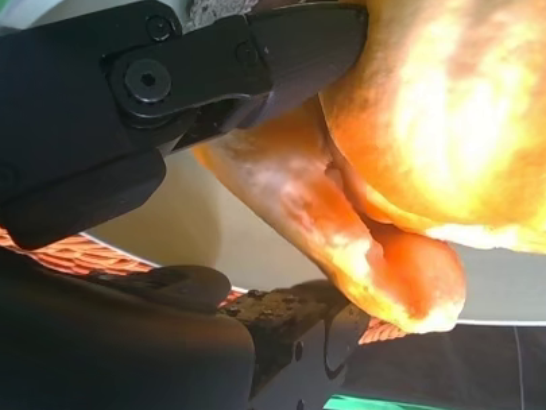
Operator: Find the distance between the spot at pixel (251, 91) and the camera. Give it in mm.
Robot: 85mm.
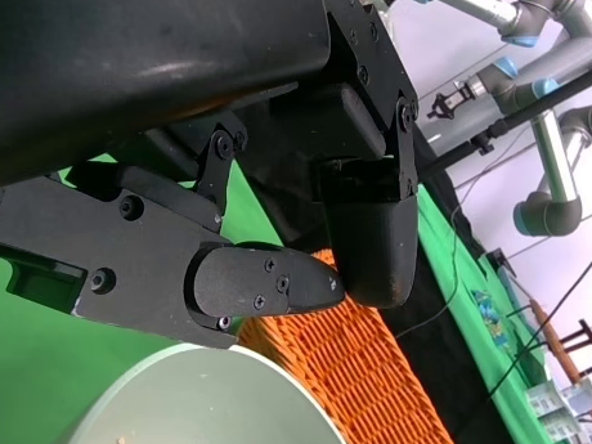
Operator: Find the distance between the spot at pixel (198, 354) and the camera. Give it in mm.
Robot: 249mm.
